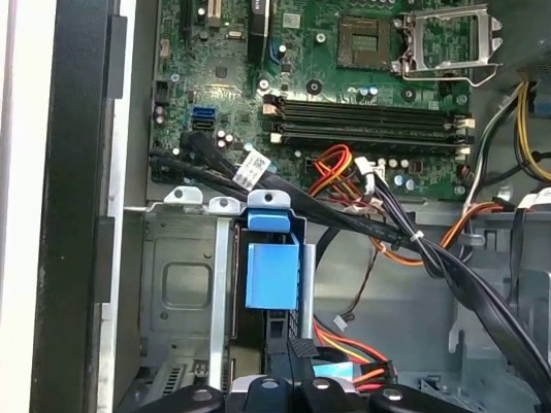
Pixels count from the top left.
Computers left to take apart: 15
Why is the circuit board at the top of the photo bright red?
It isn't red; the circuit board is green.

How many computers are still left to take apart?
There are 15 computers left to take apart.

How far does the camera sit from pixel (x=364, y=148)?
Approximately 303 mm

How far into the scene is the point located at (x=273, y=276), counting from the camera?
Approximately 166 mm

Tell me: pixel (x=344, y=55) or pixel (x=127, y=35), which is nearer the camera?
Pixel (x=127, y=35)

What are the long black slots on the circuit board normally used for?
Holding memory (RAM) modules.

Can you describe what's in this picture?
A camera looks down into an open desktop computer case, with a circuit board at the top, bundles of cables across the middle, and a gripper at the bottom edge.

